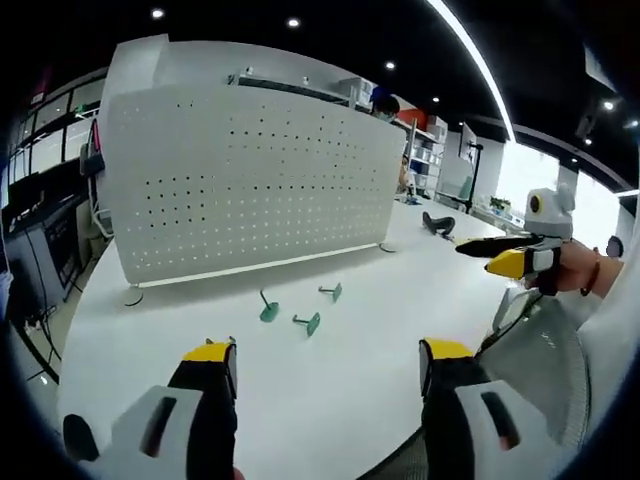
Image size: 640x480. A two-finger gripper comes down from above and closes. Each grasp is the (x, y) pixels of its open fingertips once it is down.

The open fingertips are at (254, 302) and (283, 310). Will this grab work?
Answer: Yes

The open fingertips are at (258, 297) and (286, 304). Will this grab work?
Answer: No

